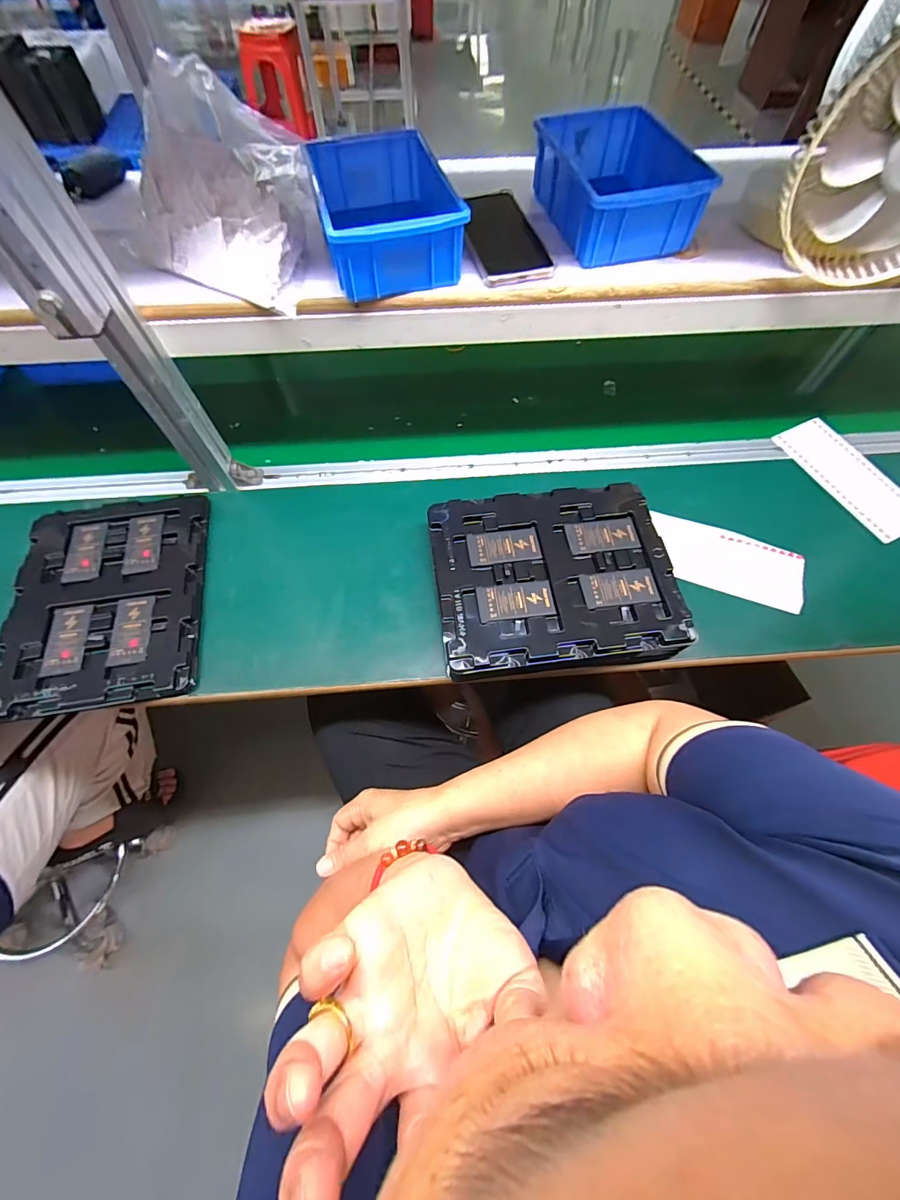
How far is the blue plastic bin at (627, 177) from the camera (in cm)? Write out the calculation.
Opposite edges: (533, 186), (719, 186)
Actual size ≈ 20.7 cm
Size in the image = 719 − 533 = 186 px
Focal length ≈ 440 px
Depth = focal length × actual size ÷ size in the image = 440 × 20.7 ÷ 186 = 49.0 cm
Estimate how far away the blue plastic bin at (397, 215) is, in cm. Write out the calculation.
Opposite edges: (378, 132), (411, 293)
Actual size ≈ 17.4 cm
Size in the image = √((411 − 378)² + (293 − 132)²) = 164 px
Depth = focal length × actual size ÷ size in the image = 440 × 17.4 ÷ 164 = 46.7 cm
